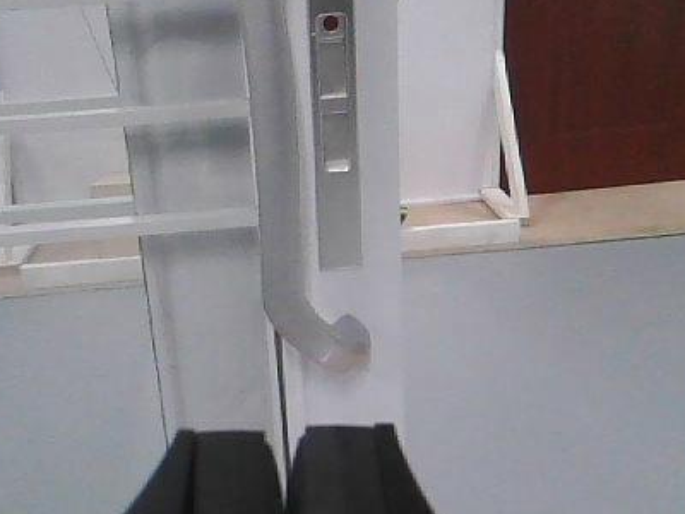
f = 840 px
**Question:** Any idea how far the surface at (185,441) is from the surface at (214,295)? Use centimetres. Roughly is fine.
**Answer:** 41 cm

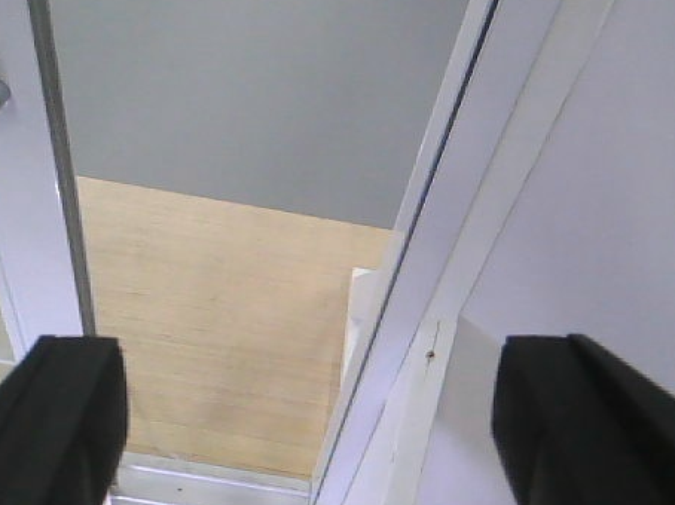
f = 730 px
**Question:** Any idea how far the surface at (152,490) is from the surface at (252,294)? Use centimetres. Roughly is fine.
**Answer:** 37 cm

